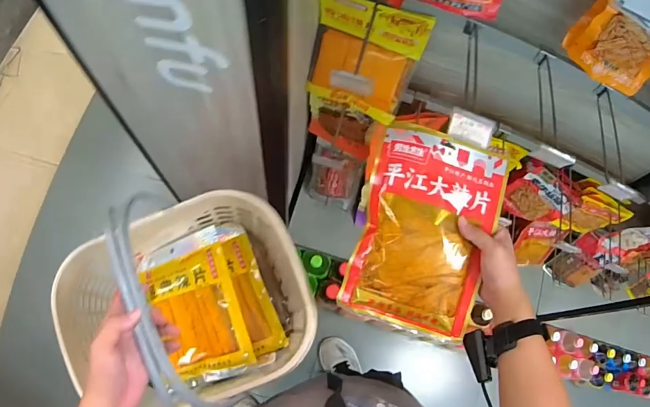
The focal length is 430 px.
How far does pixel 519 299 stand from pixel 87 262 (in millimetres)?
682

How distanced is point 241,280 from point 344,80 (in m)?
0.38

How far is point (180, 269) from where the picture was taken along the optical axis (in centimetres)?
70.9

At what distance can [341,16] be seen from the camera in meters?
0.76

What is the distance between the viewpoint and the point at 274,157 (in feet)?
2.41

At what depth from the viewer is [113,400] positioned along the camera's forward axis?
351mm

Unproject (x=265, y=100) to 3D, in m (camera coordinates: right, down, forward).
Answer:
(-0.076, -0.137, 0.550)

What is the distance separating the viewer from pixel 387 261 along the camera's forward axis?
517mm

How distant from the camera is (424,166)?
538 millimetres

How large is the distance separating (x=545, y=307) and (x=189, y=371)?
1253mm

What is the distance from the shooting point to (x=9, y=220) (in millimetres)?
2072

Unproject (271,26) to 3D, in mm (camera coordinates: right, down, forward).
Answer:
(-50, -179, 404)

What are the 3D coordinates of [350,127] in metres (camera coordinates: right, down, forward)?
(0.066, -0.192, 1.073)

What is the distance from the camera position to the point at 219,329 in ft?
2.21

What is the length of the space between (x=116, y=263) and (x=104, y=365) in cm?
13.0

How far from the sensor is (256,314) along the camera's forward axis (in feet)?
2.35
